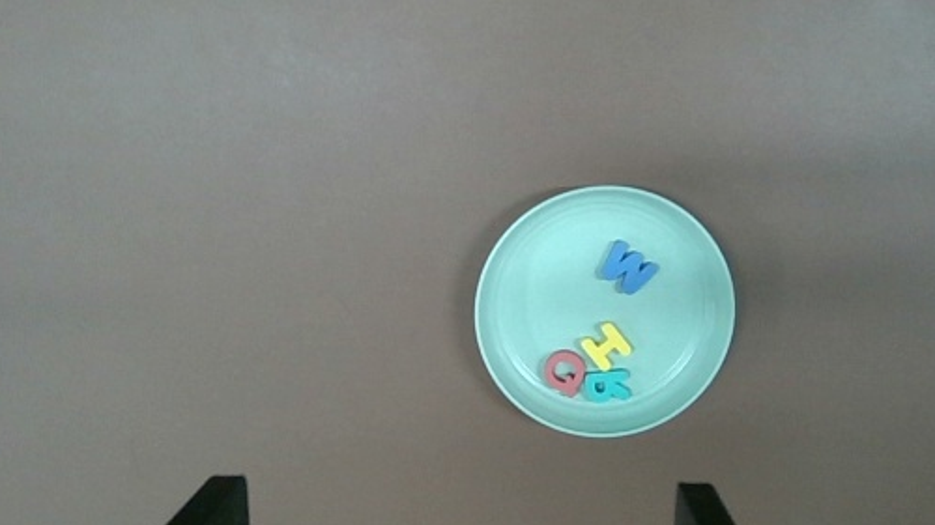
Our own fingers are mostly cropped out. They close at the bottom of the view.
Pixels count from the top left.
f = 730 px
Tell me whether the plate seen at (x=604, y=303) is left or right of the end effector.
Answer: right
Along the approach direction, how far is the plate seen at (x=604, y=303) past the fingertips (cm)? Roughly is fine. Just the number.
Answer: 42
